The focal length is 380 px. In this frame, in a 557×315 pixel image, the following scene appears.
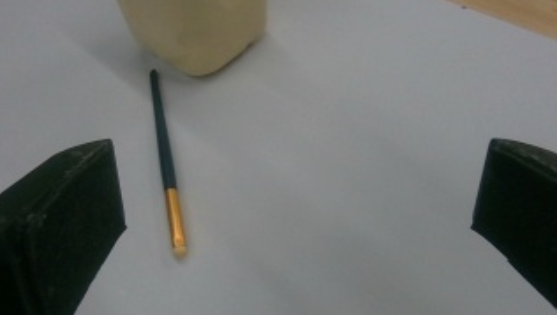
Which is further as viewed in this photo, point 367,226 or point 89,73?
point 89,73

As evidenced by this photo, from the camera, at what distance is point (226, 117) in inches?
9.94

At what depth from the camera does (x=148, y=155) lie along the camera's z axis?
23.6 centimetres

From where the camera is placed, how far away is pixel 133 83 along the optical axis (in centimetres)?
27.4

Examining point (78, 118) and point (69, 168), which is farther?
point (78, 118)

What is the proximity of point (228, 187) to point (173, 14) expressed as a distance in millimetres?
108

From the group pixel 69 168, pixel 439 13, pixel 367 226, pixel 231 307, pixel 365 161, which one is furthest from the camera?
pixel 439 13

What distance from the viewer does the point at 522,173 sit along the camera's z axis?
7.8cm

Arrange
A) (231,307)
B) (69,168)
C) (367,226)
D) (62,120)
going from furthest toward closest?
(62,120) → (367,226) → (231,307) → (69,168)

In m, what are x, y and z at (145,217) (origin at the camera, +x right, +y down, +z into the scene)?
(-0.074, 0.033, 0.211)

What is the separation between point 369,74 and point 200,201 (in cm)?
14.8

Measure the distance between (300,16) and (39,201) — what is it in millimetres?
285

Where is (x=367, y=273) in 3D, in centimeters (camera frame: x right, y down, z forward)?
(4.4, 5.8, 19.0)

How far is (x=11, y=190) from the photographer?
0.221 feet

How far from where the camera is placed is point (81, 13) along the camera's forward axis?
1.076 ft

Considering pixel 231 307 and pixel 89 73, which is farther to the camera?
pixel 89 73

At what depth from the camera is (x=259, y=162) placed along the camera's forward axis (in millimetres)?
231

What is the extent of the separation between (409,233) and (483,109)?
10.7 centimetres

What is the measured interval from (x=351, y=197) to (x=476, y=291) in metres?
0.075

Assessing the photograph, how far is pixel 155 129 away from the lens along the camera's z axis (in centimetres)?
24.7

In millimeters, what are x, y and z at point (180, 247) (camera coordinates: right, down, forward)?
(-50, 46, 195)

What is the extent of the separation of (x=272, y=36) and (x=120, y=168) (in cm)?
15.3

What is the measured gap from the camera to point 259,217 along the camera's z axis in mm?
210
